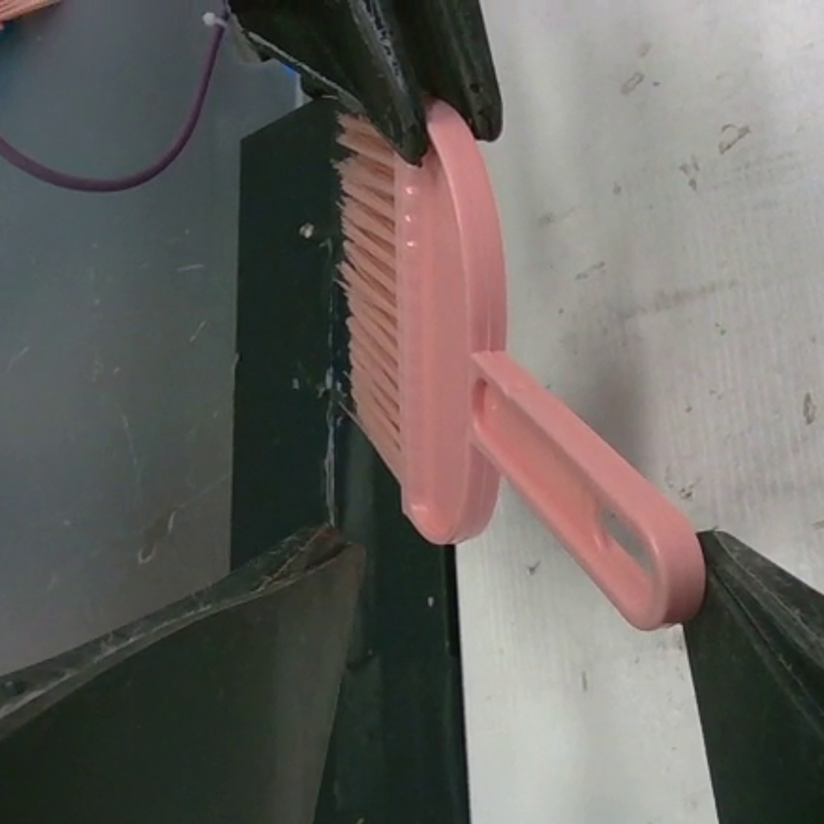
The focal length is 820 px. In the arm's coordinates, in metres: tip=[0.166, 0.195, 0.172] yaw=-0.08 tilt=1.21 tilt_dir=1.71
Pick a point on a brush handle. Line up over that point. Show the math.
Brush handle: at (582, 492)
Spot straight below the gripper: (750, 615)
Gap right in the picture ≈ 0.011 m (as if seen from straight overhead; perspective puts the point's pixel left of the landing spot)
Gap up in the picture ≈ 0.012 m
Picture right, in the arm's axes = (cos(yaw), sin(yaw)) = (cos(-0.08), sin(-0.08)) = (0.997, -0.080)
Picture up, in the arm's axes = (-sin(yaw), cos(yaw)) = (0.080, 0.997)
Move = gap right * picture right + gap up * picture up = 0.011 * (0.997, -0.080) + 0.012 * (0.080, 0.997) = (0.012, 0.011) m
New position = tip + move = (0.166, 0.195) + (0.012, 0.011) = (0.178, 0.206) m
Distance to move = sqrt(0.012^2 + 0.011^2) = 0.016 m
Already lined up (within 0.02 m)? 0.016 < 0.02, so yes
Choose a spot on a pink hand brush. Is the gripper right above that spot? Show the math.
Pink hand brush: at (460, 421)
Spot straight below the gripper: (750, 615)
Gap right in the picture ≈ -0.030 m
Gap up in the picture ≈ 0.038 m
Picture right, in the arm's axes = (cos(yaw), sin(yaw)) = (cos(-0.08), sin(-0.08)) = (0.997, -0.080)
Picture up, in the arm's axes = (-sin(yaw), cos(yaw)) = (0.080, 0.997)
Move = gap right * picture right + gap up * picture up = -0.030 * (0.997, -0.080) + 0.038 * (0.080, 0.997) = (-0.027, 0.040) m
New position = tip + move = (0.166, 0.195) + (-0.027, 0.040) = (0.139, 0.235) m
Distance to move = sqrt((-0.027)^2 + 0.040^2) = 0.048 m
Lined up (within 0.02 m)? 0.048 >= 0.02, so no
